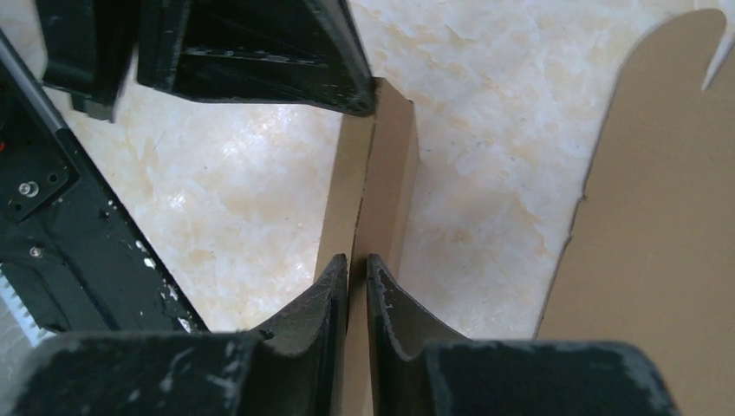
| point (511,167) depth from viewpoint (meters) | 0.289 |
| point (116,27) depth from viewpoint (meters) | 0.102 |
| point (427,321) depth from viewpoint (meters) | 0.085 |
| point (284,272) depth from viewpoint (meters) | 0.303 |
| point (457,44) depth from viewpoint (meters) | 0.297 |
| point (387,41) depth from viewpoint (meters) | 0.303 |
